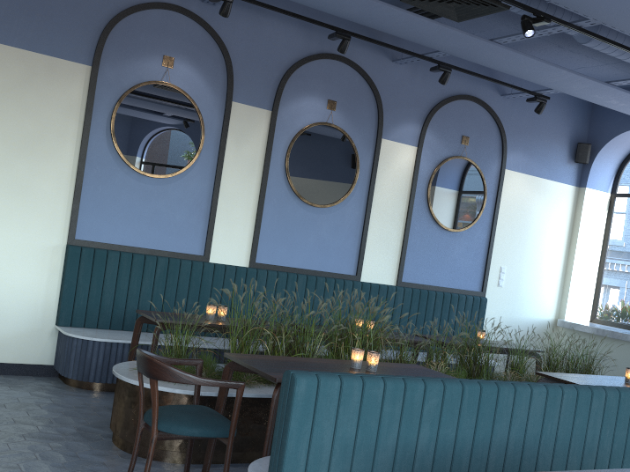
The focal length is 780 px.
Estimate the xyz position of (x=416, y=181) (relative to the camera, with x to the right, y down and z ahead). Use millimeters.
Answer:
(1106, -590, 8525)

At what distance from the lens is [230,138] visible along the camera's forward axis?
7464mm

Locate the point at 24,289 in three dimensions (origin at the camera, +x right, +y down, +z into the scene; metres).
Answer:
(-2.44, 0.45, 6.64)

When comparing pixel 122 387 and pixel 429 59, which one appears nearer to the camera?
pixel 122 387

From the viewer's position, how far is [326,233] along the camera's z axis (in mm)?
8046

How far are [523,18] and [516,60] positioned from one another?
1276 mm

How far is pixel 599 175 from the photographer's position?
9.80 m

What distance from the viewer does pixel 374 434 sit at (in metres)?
3.28

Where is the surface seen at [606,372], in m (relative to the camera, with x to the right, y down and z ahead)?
(3.44, 1.62, 9.03)

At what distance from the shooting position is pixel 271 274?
7.68 meters

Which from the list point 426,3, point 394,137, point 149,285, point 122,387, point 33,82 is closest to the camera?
point 122,387

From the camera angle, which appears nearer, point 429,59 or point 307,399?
point 307,399

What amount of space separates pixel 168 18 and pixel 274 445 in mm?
4962

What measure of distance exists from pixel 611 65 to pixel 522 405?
6018mm

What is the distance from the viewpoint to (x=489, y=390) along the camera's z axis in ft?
11.8

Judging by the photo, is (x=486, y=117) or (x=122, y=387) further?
(x=486, y=117)

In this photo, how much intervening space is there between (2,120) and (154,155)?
127 cm

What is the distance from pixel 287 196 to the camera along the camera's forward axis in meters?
7.80

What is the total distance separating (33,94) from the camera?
6.59 m

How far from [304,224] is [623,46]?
336 cm

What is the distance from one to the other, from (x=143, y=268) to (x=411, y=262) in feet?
9.93

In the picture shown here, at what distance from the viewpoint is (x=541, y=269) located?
959cm

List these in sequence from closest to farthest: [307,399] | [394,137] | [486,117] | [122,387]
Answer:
[307,399]
[122,387]
[394,137]
[486,117]
